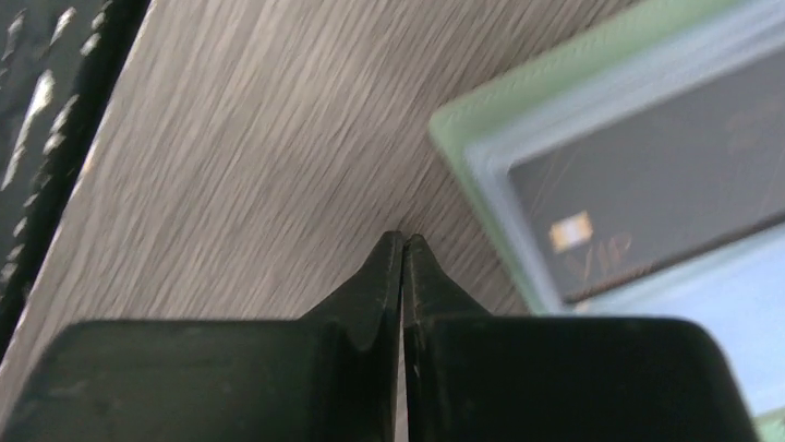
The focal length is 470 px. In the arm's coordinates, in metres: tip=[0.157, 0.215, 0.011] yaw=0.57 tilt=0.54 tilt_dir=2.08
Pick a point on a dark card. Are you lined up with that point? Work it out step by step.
Dark card: at (705, 169)
Where the gripper would land: (400, 238)
Error right in the picture ≈ 0.086 m
Error up in the picture ≈ 0.028 m
Picture right, in the arm's axes = (cos(yaw), sin(yaw)) = (cos(0.57), sin(0.57)) = (0.842, 0.540)
Picture up, in the arm's axes = (-sin(yaw), cos(yaw)) = (-0.540, 0.842)
Move = error right * picture right + error up * picture up = 0.086 * (0.842, 0.540) + 0.028 * (-0.540, 0.842) = (0.057, 0.070) m
Goal = tip + move = (0.157, 0.215) + (0.057, 0.070) = (0.214, 0.285) m
Length of the move = sqrt(0.057^2 + 0.070^2) = 0.090 m
Lined up (within 0.02 m)? 0.090 >= 0.02, so no
